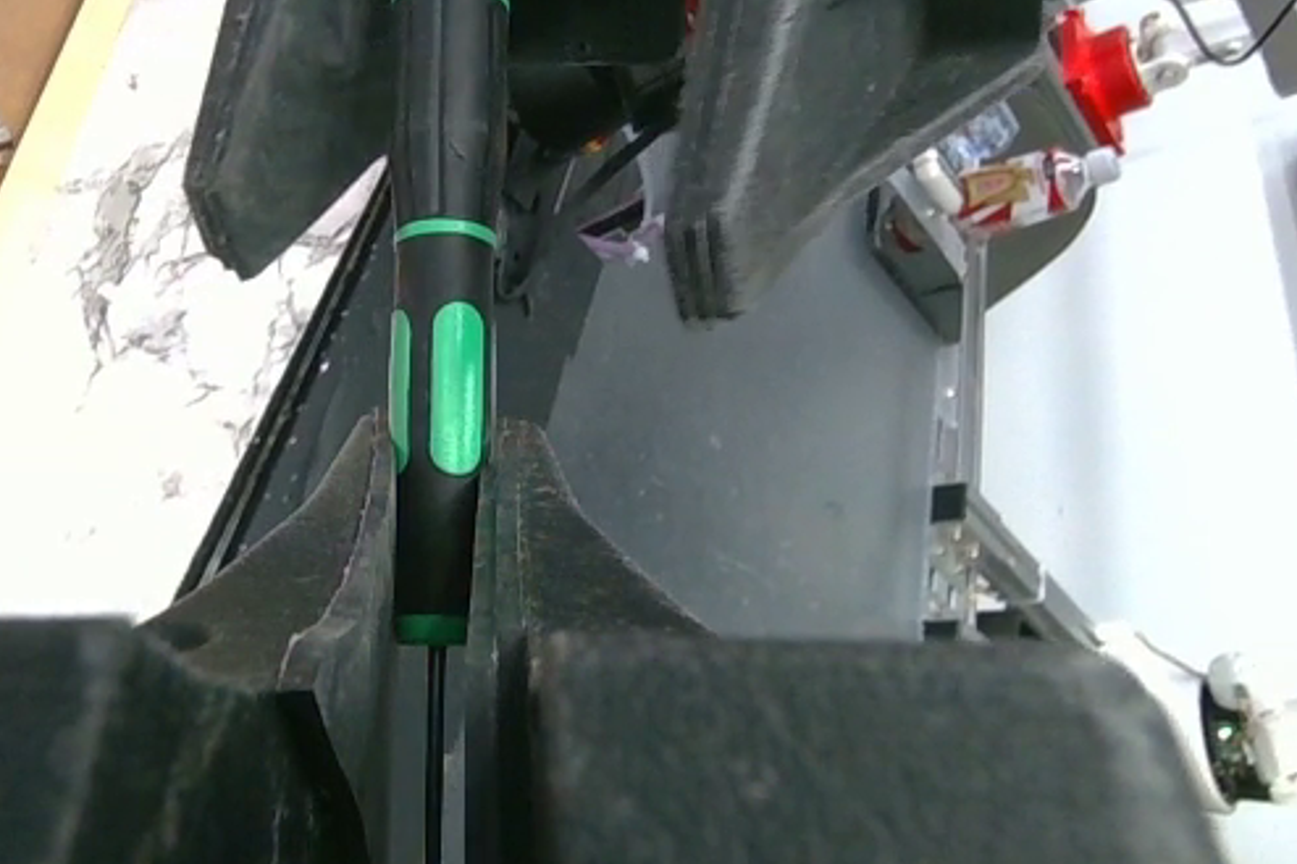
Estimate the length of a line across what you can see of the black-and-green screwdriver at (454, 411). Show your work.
Physical size: about 1.3 cm
Opposite edges: (389, 411), (492, 412)
Size in pixels = sqrt((492 - 389)^2 + (412 - 411)^2) = 103 px
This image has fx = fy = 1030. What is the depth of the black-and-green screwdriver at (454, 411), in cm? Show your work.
Depth = focal length * physical size / size in pixels = 1030 * 1.3 / 103 = 13.0 cm
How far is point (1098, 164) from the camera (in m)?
0.921
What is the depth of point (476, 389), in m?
0.126
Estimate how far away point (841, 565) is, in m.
0.665
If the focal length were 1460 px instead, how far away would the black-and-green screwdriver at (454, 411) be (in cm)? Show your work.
Depth = focal length * physical size / size in pixels = 1460 * 1.3 / 103 = 18.4 cm
